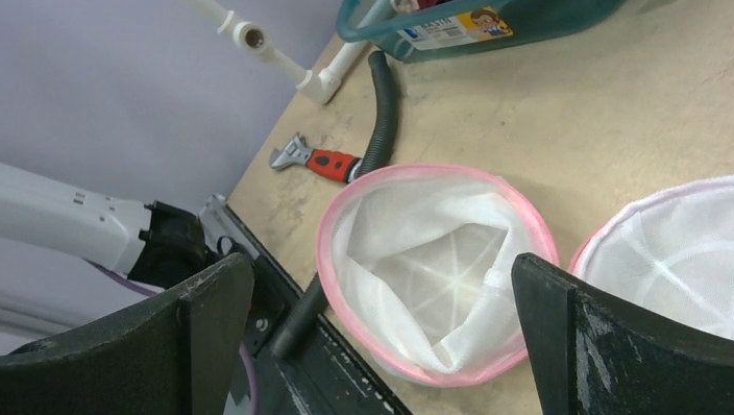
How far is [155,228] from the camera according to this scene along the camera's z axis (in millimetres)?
473

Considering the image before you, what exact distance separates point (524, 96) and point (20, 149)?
682 millimetres

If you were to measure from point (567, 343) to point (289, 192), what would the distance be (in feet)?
1.815

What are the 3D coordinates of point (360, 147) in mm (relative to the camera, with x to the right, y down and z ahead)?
(-8, -73, 555)

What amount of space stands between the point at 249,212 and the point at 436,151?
0.351 metres

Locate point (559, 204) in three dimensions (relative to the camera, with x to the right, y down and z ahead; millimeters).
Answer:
(142, -2, 327)

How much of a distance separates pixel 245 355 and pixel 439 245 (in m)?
0.261

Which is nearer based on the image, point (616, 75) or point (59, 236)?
point (616, 75)

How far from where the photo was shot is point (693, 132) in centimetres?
28.1

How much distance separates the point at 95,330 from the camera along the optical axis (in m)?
0.087

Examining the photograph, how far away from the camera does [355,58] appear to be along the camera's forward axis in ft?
2.173

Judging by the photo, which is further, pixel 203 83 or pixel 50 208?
pixel 203 83

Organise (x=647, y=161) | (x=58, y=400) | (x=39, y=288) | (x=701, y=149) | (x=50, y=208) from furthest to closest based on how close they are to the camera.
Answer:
(x=39, y=288) > (x=50, y=208) > (x=647, y=161) > (x=701, y=149) > (x=58, y=400)

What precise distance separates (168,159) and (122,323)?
0.729 meters

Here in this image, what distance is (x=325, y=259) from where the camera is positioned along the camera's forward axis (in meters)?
0.349

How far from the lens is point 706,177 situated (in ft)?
0.864

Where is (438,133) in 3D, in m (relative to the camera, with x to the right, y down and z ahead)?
(0.073, -0.075, 0.462)

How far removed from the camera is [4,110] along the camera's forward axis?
2.082 ft

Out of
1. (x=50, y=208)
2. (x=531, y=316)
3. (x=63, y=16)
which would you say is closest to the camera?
(x=531, y=316)

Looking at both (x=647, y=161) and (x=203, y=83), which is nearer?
(x=647, y=161)

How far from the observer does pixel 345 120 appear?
0.611 meters

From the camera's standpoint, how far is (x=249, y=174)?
0.757 m

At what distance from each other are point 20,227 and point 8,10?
1.183 ft
